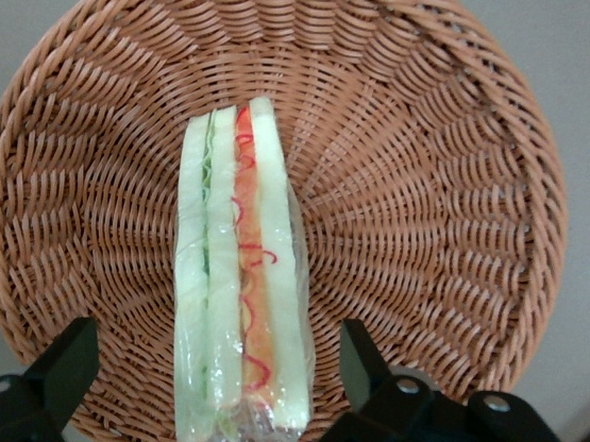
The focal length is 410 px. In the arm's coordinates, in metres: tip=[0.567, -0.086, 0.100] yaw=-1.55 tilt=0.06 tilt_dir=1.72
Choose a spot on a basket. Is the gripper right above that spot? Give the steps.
Basket: at (418, 147)
Where the gripper would land: (222, 324)
Error right in the picture ≈ 0.100 m
Error up in the picture ≈ 0.064 m
Picture right, in the arm's axes = (cos(yaw), sin(yaw)) = (cos(-1.55), sin(-1.55)) = (0.021, -1.000)
Picture up, in the arm's axes = (-sin(yaw), cos(yaw)) = (1.000, 0.021)
Move = error right × picture right + error up × picture up = 0.100 × (0.021, -1.000) + 0.064 × (1.000, 0.021) = (0.066, -0.099) m
New position = tip + move = (0.567, -0.086) + (0.066, -0.099) = (0.633, -0.185) m
Distance to move = √(0.066² + (-0.099)²) = 0.119 m
Lined up (within 0.02 m)? 0.119 ≥ 0.02, so no
